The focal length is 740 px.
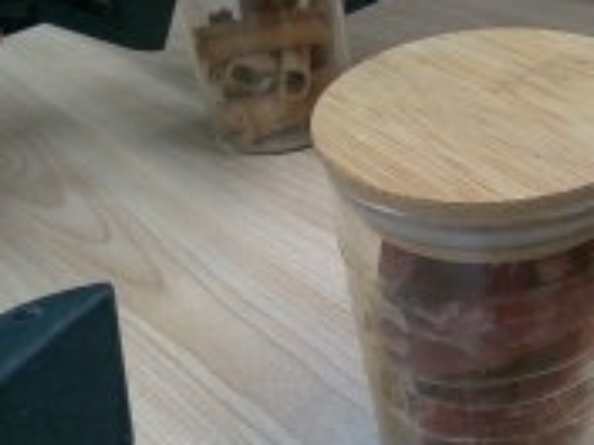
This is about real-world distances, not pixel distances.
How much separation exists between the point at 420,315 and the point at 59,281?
6.34 inches

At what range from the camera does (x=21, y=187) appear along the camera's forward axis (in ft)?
1.045

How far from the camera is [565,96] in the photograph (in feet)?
0.429

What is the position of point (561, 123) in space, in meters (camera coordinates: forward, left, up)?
(0.123, -0.046, 0.017)

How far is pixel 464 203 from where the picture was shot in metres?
0.112

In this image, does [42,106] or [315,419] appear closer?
[315,419]

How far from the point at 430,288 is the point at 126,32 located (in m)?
0.194

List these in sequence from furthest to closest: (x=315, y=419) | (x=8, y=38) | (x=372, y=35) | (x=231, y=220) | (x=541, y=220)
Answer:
(x=8, y=38)
(x=372, y=35)
(x=231, y=220)
(x=315, y=419)
(x=541, y=220)

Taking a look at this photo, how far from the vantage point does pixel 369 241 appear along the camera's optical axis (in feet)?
0.436

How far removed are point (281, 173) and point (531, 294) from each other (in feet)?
0.567

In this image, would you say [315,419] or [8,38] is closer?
[315,419]

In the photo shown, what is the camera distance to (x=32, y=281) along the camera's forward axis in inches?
10.32

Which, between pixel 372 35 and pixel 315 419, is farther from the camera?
pixel 372 35

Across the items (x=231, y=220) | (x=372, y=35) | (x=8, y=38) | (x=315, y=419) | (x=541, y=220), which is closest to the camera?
(x=541, y=220)

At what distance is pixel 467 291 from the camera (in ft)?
0.409

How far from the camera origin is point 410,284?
131 mm

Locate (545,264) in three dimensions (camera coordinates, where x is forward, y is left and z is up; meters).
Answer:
(0.119, -0.042, -0.007)

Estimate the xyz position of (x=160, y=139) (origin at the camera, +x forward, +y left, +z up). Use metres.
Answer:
(0.329, 0.056, 0.035)

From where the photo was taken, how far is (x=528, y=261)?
119 mm

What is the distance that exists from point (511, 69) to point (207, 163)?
179 mm

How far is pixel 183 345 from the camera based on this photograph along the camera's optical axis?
8.62 inches

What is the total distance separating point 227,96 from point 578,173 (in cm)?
19.6
